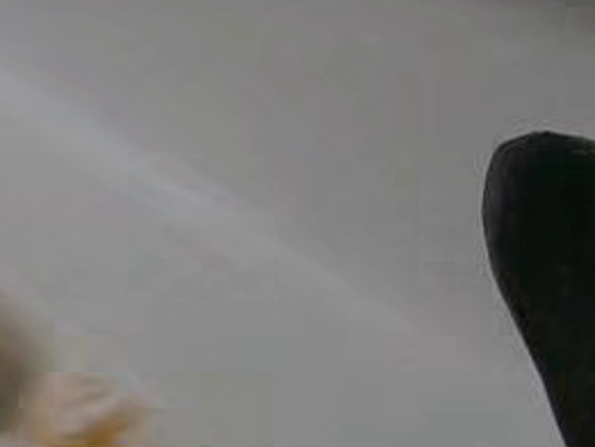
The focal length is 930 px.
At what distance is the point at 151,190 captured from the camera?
0.29 metres

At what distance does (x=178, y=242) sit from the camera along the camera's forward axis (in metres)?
0.28

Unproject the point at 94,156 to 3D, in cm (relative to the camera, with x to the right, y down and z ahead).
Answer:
(-6.7, -2.2, 29.9)

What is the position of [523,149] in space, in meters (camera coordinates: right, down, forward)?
(0.023, -0.008, 0.102)

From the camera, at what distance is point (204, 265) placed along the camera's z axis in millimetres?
276

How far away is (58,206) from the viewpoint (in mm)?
288

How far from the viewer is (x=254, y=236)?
281mm

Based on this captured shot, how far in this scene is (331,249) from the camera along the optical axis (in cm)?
27.0

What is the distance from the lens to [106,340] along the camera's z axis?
262mm

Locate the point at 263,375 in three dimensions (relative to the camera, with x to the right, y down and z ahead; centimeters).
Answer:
(-1.0, 4.1, 25.7)

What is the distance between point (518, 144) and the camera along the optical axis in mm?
103

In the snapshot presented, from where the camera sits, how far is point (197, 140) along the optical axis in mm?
280
